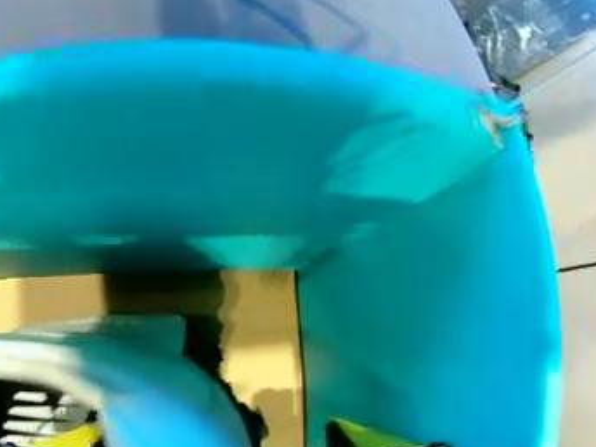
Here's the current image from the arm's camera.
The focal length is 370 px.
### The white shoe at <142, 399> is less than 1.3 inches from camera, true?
No

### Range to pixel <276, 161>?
About 72 millimeters

